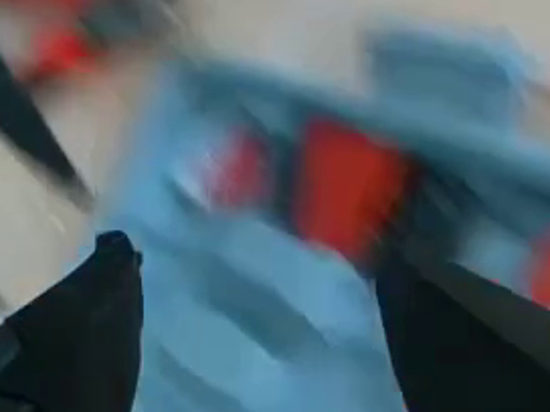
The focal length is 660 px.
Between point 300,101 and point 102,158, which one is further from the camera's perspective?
point 102,158

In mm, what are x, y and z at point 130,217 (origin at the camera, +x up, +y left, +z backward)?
(-4, 52, -231)

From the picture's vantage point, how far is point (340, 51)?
8.59 inches

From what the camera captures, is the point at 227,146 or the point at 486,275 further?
the point at 227,146

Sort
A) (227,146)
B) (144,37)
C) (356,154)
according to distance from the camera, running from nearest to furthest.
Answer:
(356,154)
(227,146)
(144,37)

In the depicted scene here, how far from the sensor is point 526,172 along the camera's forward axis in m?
0.16

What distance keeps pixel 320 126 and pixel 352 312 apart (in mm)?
54

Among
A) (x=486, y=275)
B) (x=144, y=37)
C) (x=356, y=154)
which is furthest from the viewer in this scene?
(x=144, y=37)

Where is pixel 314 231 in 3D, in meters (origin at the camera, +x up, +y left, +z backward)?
(-0.007, -0.011, -0.194)

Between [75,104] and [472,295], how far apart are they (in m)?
0.24

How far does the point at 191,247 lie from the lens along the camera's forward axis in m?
0.23

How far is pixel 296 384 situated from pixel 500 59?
10.8 centimetres

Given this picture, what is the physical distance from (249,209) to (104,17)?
0.12 m

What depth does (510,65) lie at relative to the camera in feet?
0.50

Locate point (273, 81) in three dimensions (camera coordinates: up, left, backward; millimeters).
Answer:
(39, 1, -204)

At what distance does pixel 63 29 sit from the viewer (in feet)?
0.92

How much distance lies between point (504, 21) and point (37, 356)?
168mm

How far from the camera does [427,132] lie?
0.17 meters

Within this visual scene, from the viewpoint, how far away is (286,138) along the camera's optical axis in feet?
0.68

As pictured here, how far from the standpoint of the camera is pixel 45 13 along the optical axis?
1.043 ft

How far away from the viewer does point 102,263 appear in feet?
0.30

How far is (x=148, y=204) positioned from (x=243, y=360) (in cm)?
6.5

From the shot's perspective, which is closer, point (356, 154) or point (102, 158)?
point (356, 154)
